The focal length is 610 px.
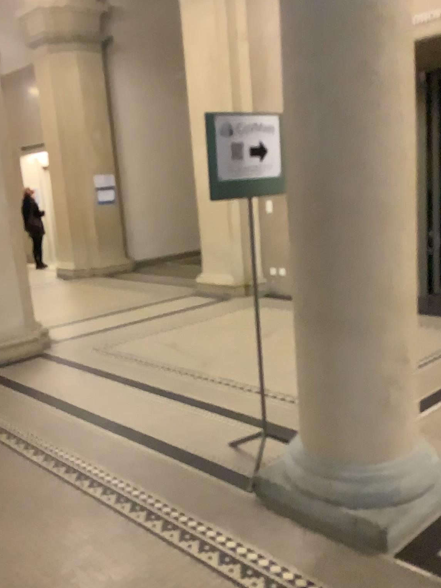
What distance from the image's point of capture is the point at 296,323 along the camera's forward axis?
2.63 m

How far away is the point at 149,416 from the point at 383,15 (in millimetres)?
2782

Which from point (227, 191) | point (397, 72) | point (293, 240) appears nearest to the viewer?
point (397, 72)

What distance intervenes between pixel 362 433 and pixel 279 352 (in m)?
2.36

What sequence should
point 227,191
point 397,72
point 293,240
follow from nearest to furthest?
point 397,72 → point 293,240 → point 227,191

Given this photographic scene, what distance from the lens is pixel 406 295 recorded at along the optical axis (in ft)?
8.22

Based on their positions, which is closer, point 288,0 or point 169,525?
point 288,0

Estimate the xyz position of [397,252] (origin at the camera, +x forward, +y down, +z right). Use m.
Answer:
(2.46, -0.17, 0.71)

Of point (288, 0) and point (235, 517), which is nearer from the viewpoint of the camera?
point (288, 0)

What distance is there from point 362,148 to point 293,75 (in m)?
0.40

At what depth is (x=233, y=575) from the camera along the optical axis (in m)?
2.33

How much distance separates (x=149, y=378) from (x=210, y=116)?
2.49 m

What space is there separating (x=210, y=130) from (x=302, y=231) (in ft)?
2.31

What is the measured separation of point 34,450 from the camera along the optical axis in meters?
3.63

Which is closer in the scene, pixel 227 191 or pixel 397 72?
pixel 397 72

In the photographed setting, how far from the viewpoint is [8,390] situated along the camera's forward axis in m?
4.75

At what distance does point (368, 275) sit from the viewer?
2.44 metres

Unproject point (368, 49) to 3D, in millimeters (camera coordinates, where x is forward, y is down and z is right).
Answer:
(2283, -910, 553)

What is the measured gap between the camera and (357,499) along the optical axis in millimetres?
2519

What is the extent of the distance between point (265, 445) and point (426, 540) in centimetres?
113

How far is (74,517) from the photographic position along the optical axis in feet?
9.29

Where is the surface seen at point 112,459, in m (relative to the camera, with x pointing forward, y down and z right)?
(3.44, 0.94, -0.62)

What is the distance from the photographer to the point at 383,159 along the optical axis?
238cm
